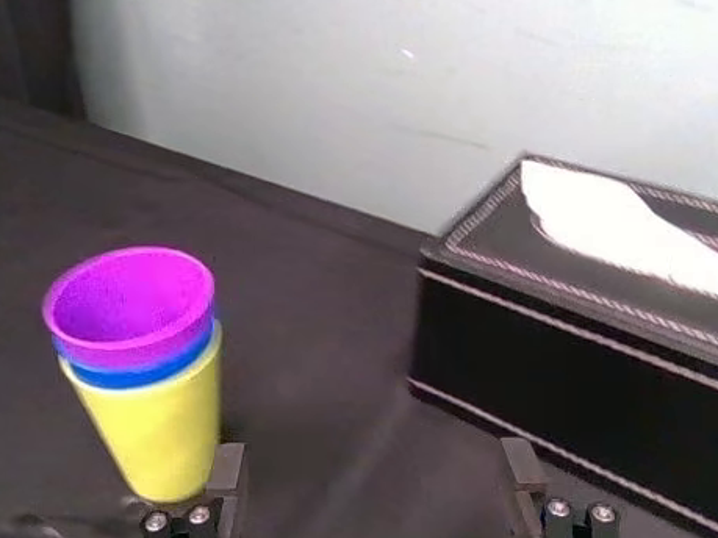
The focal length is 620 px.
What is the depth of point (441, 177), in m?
0.738
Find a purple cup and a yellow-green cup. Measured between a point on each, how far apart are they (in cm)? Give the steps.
Purple cup: pixel (130, 302), depth ≈ 27.1 cm
Yellow-green cup: pixel (161, 429), depth ≈ 24.9 cm
Difference in the image plane ≈ 5.4 cm
Depth difference = 27.1 − 24.9 = 2.2 cm
Total distance = √(difference in the image plane² + depth difference²) = √(5.4² + 2.2²) = 5.8 cm
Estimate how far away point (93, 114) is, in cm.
111.1
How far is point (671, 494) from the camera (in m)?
0.264
